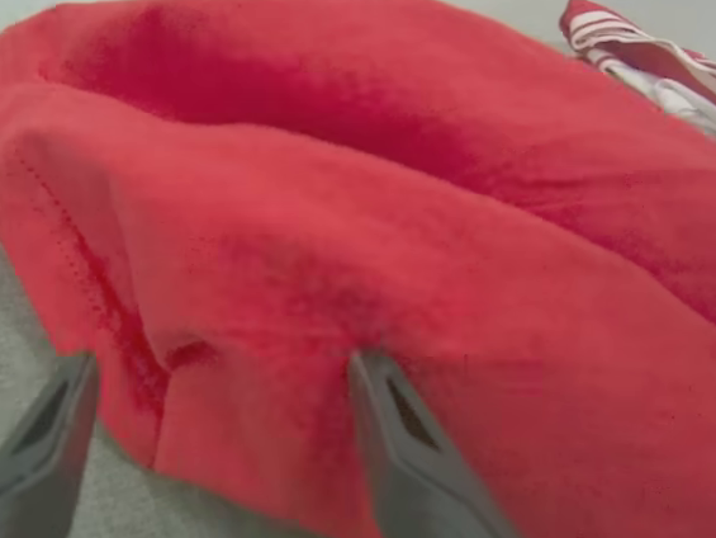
How far away from the viewer does the garment seen at (484, 249) sit?
A) 61 millimetres
B) 31 millimetres
C) 119 millimetres
C)
Give me the depth of the spot at pixel (157, 152).
A) 197 millimetres
B) 127 millimetres
C) 82 millimetres
D) 53 millimetres
B)
In terms of depth, which comes first from the camera: the spot at pixel (379, 12) or the spot at pixel (191, 402)?
A) the spot at pixel (379, 12)
B) the spot at pixel (191, 402)
B)
Estimate the camera's range to the spot at pixel (349, 12).
A) 79 millimetres
B) 340 millimetres
C) 707 millimetres
D) 164 millimetres
D)
Determine the distance from the spot at pixel (104, 112) to the garment seen at (484, 249).
A) 146 millimetres
B) 94 millimetres
B)
So how far away from us is the spot at pixel (104, 112) in this picture?
A) 89 millimetres
B) 237 millimetres
C) 145 millimetres
D) 388 millimetres
C)
The spot at pixel (470, 531) and the spot at pixel (364, 51): which one is nearer to the camera?
A) the spot at pixel (470, 531)
B) the spot at pixel (364, 51)
A)
